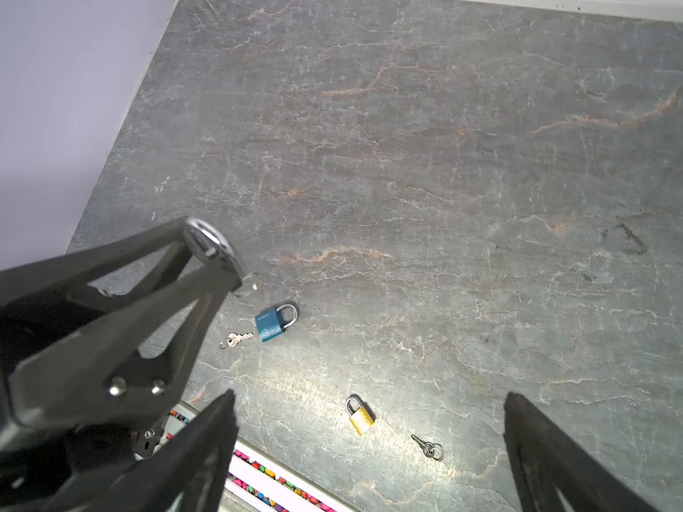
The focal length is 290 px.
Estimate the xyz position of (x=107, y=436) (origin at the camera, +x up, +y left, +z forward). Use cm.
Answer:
(-7.5, 10.3, 14.2)

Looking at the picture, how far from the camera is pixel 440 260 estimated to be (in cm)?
38.4

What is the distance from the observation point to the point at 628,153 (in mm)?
331

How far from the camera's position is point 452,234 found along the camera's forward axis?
15.12 inches

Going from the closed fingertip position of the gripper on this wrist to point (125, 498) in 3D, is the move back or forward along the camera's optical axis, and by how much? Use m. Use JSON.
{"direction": "back", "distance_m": 0.028}

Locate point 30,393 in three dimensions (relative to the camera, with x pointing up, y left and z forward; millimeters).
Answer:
(-44, 107, 113)

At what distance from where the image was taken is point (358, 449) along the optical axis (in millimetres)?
382

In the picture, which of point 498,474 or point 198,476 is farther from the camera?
point 498,474

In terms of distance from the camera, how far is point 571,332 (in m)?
0.32

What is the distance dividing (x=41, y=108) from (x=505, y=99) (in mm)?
770

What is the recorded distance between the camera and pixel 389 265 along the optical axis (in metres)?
0.41

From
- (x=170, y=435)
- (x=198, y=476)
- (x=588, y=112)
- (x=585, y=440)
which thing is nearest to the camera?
(x=198, y=476)

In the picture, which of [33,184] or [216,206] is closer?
[216,206]

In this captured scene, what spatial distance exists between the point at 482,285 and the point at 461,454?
195mm

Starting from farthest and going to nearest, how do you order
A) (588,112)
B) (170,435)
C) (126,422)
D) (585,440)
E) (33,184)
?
(33,184) → (170,435) → (588,112) → (585,440) → (126,422)

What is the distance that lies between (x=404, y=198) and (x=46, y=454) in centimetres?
38.5

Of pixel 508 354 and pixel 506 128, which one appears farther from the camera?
pixel 506 128

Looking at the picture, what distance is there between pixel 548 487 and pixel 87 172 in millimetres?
799

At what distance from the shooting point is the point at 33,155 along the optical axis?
1.814ft

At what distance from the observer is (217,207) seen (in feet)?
1.68

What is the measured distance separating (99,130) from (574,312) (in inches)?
33.93

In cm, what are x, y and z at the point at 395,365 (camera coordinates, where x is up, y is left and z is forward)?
(-13.6, -7.4, 38.3)

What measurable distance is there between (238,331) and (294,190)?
0.22m

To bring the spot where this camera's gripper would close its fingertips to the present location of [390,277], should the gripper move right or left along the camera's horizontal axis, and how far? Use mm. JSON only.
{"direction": "right", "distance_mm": 63}

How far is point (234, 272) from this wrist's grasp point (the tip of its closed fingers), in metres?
0.10

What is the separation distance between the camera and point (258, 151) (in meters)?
0.51

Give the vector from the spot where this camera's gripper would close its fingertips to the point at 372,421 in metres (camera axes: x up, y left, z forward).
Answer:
(-0.151, -0.033, 0.278)
